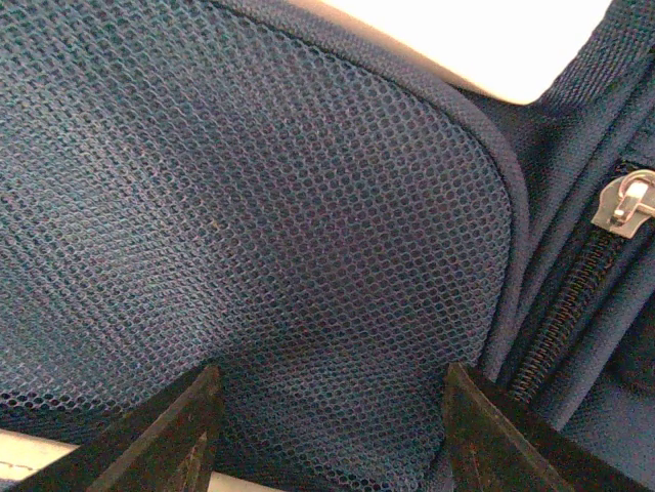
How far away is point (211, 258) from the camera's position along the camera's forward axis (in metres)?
0.089

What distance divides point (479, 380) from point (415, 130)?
0.054 metres

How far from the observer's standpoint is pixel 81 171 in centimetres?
8.4

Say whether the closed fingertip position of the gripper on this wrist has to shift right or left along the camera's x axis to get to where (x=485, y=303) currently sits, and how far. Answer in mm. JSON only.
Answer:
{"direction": "right", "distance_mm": 36}

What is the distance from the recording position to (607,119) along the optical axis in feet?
0.325

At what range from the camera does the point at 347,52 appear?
3.16 inches

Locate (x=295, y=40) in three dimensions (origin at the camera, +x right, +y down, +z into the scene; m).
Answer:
(-0.007, -0.041, 0.080)

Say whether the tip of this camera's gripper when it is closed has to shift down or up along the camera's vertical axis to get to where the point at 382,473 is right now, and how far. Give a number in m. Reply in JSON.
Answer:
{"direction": "down", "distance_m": 0.024}

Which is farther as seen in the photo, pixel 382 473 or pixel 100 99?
pixel 382 473

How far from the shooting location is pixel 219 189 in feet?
0.281

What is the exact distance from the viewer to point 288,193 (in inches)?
3.42

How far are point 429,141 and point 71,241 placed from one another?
0.081 metres

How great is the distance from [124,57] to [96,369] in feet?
0.224

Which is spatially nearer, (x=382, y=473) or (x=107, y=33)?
(x=107, y=33)

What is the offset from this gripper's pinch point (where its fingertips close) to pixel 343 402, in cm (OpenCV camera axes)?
(0.3, 0.5, 0.4)

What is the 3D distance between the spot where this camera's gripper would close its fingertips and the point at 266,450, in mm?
23

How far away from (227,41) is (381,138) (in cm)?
3.7

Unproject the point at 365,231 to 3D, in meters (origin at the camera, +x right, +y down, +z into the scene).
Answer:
(0.008, -0.003, 0.088)

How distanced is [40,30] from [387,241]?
0.263 ft

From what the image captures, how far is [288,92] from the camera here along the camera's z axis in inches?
3.20

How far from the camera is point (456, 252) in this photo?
8.9 cm

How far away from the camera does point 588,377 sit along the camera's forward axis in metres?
0.111

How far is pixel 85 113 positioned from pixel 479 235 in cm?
8.7

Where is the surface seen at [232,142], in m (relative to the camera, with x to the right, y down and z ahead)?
(-0.020, -0.021, 0.083)
